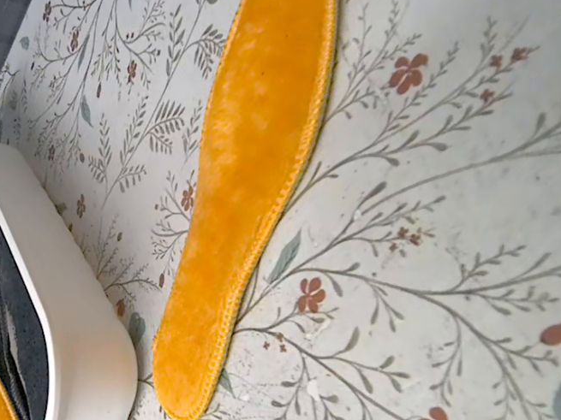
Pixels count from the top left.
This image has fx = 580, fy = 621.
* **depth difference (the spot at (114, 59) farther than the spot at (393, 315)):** 18.2 centimeters.
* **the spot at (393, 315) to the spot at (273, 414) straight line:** 7.8 centimeters.
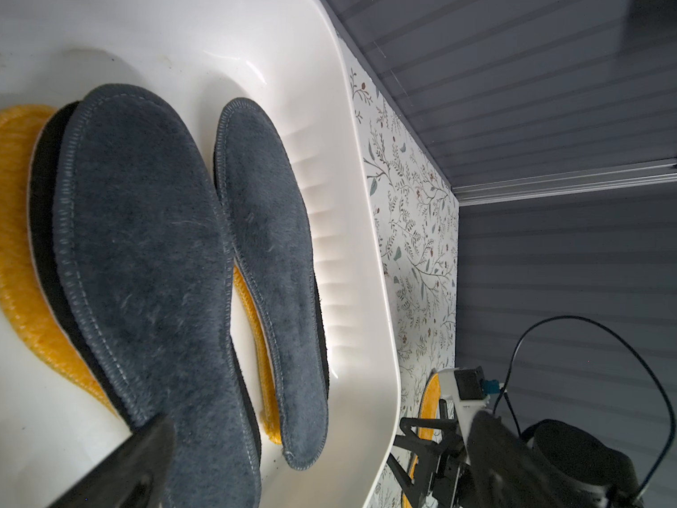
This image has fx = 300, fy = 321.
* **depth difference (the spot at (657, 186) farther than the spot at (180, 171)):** 50.5 centimeters.
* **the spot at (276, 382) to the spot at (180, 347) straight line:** 8.0 centimeters.
